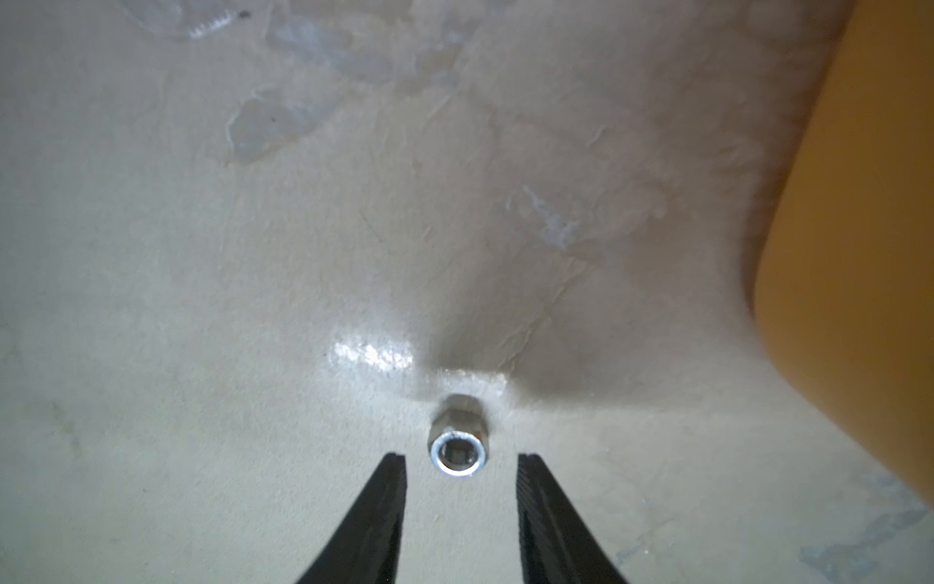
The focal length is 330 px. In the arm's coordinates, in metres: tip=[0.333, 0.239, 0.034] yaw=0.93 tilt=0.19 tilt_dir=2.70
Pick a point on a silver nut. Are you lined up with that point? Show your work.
Silver nut: at (458, 428)
Spot straight below the gripper: (465, 437)
Gap right in the image ≈ -0.002 m
Gap up in the image ≈ 0.003 m
Image right, in the arm's axes = (cos(yaw), sin(yaw)) = (cos(0.93), sin(0.93)) = (0.598, 0.802)
Image up, in the arm's axes = (-sin(yaw), cos(yaw)) = (-0.802, 0.598)
Move = gap right × image right + gap up × image up = -0.002 × (0.598, 0.802) + 0.003 × (-0.802, 0.598) = (-0.004, 0.000) m
Goal = tip + move = (0.333, 0.239) + (-0.004, 0.000) = (0.329, 0.239) m
Distance to move = √((-0.004)² + 0.000²) = 0.004 m
Lined up (within 0.02 m)? 0.004 < 0.02, so yes
